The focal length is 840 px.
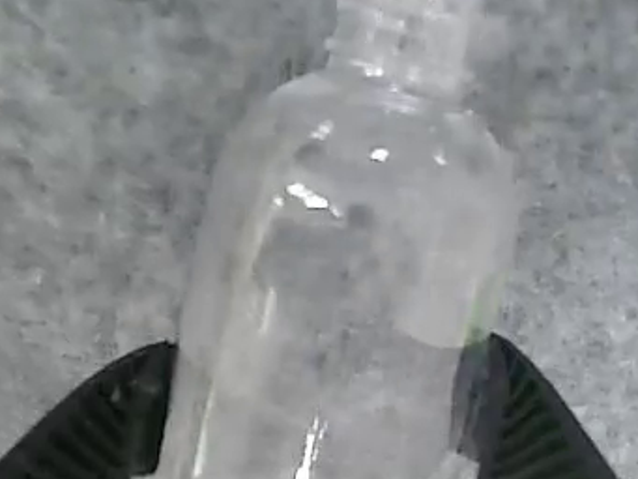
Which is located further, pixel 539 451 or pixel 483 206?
pixel 483 206

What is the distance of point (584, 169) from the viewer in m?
0.139

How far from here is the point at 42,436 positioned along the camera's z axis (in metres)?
0.100

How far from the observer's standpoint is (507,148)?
0.445 ft

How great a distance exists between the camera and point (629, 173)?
5.54 inches

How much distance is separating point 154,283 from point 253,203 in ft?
0.067

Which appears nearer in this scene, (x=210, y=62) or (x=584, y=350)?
(x=210, y=62)

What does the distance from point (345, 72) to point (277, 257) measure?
0.029m

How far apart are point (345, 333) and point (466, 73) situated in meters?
0.044

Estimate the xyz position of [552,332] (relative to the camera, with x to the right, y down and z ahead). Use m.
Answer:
(0.041, 0.016, 0.148)

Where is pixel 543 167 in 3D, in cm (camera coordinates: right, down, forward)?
(3.7, -1.2, 13.8)

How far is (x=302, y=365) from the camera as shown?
13.0 cm

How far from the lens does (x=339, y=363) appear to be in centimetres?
13.0

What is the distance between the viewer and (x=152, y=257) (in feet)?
0.421

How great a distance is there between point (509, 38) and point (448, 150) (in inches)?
0.83

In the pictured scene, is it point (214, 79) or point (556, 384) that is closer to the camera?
point (214, 79)

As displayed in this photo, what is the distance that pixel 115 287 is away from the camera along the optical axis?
0.422 ft
